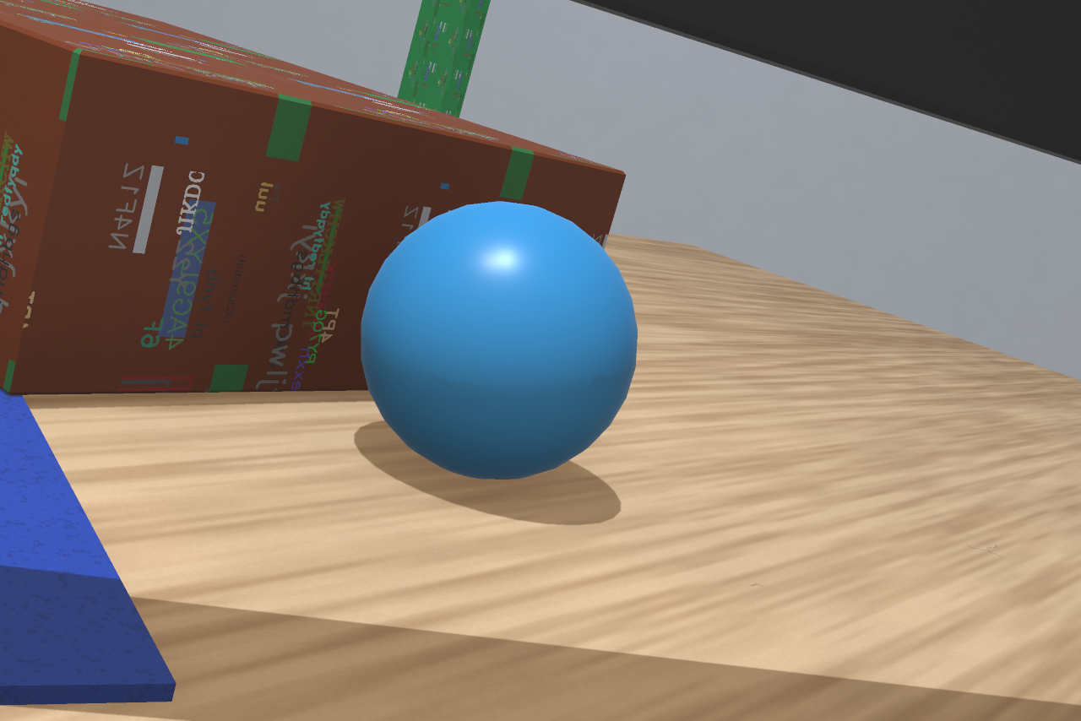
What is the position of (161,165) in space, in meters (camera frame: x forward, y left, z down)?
(0.240, 0.069, -0.036)

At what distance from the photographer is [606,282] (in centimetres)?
25.4

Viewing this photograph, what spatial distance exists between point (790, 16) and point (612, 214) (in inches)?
8.20

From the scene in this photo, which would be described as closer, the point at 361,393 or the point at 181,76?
the point at 181,76

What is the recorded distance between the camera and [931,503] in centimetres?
36.8

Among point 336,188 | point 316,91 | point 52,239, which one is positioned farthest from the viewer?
point 316,91

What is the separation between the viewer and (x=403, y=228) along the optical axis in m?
0.294

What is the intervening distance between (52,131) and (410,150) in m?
0.084

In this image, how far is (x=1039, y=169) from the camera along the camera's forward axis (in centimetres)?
313.2

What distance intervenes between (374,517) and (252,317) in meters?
0.060

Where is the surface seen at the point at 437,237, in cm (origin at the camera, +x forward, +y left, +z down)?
(25.3, 2.0, -2.4)

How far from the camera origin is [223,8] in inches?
126.47

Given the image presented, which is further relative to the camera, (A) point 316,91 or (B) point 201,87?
(A) point 316,91

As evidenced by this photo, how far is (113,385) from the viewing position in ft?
0.816

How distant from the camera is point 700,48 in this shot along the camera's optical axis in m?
3.142

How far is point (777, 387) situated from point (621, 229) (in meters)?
2.776

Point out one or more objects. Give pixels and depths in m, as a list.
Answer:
- box (219, 205): 0.253 m

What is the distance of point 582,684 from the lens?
7.49 inches
